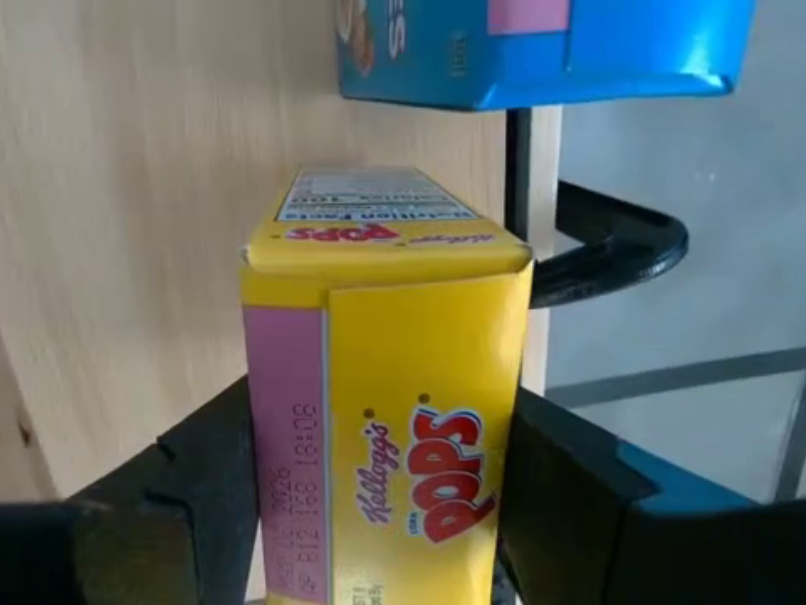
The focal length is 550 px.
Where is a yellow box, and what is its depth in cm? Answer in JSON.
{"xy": [387, 278], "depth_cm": 8.0}
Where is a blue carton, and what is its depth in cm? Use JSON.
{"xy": [472, 56], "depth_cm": 8.1}
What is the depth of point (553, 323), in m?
1.272
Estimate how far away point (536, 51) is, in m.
0.076
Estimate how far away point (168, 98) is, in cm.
18.6
